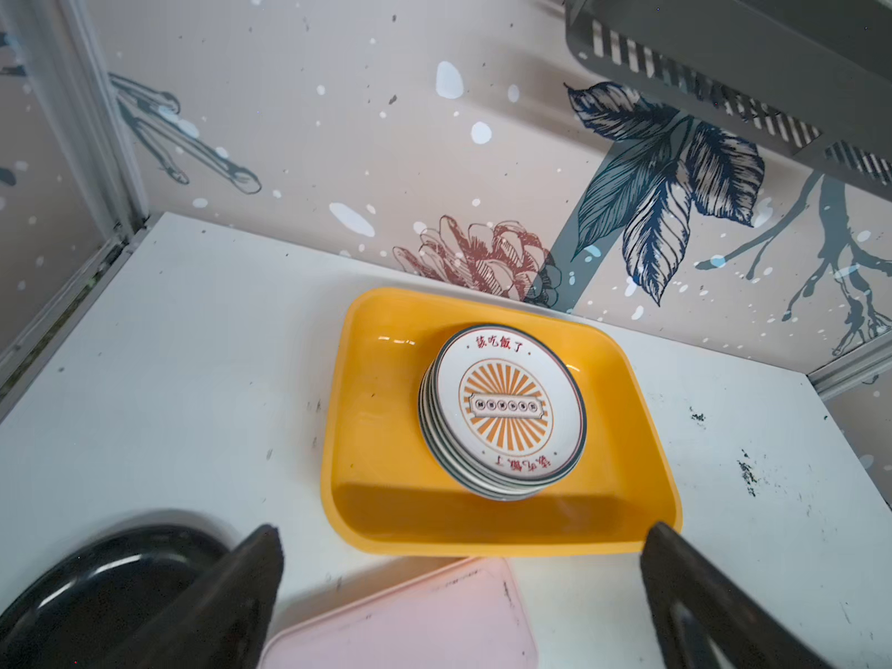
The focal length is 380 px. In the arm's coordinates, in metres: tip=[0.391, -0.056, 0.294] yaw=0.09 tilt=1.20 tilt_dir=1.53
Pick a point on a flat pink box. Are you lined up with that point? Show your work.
Flat pink box: at (408, 626)
Going straight down, the gripper lands at: (347, 632)
Error right in the image ≈ 0.045 m
Error up in the image ≈ 0.004 m
Image right, in the arm's axes = (cos(yaw), sin(yaw)) = (cos(0.09), sin(0.09)) = (0.996, 0.090)
Image up, in the arm's axes = (-sin(yaw), cos(yaw)) = (-0.090, 0.996)
Move = error right × image right + error up × image up = 0.045 × (0.996, 0.090) + 0.004 × (-0.090, 0.996) = (0.044, 0.008) m
Target = tip + move = (0.391, -0.056) + (0.044, 0.008) = (0.435, -0.048) m
Length of the move = √(0.044² + 0.008²) = 0.045 m
Lined up (within 0.02 m)? 0.045 ≥ 0.02, so no
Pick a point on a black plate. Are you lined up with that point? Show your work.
Black plate: at (90, 591)
Going straight down, the gripper lands at: (347, 632)
Error right in the image ≈ -0.172 m
Error up in the image ≈ 0.019 m
Image right, in the arm's axes = (cos(yaw), sin(yaw)) = (cos(0.09), sin(0.09)) = (0.996, 0.090)
Image up, in the arm's axes = (-sin(yaw), cos(yaw)) = (-0.090, 0.996)
Move = error right × image right + error up × image up = -0.172 × (0.996, 0.090) + 0.019 × (-0.090, 0.996) = (-0.173, 0.003) m
Target = tip + move = (0.391, -0.056) + (-0.173, 0.003) = (0.218, -0.053) m
Length of the move = √((-0.173)² + 0.003²) = 0.173 m
Lined up (within 0.02 m)? 0.173 ≥ 0.02, so no
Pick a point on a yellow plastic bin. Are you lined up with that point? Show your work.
Yellow plastic bin: at (379, 406)
Going straight down, the gripper lands at: (347, 632)
Error right in the image ≈ 0.003 m
Error up in the image ≈ 0.186 m
Image right, in the arm's axes = (cos(yaw), sin(yaw)) = (cos(0.09), sin(0.09)) = (0.996, 0.090)
Image up, in the arm's axes = (-sin(yaw), cos(yaw)) = (-0.090, 0.996)
Move = error right × image right + error up × image up = 0.003 × (0.996, 0.090) + 0.186 × (-0.090, 0.996) = (-0.014, 0.186) m
Target = tip + move = (0.391, -0.056) + (-0.014, 0.186) = (0.377, 0.130) m
Length of the move = √((-0.014)² + 0.186²) = 0.187 m
Lined up (within 0.02 m)? 0.187 ≥ 0.02, so no
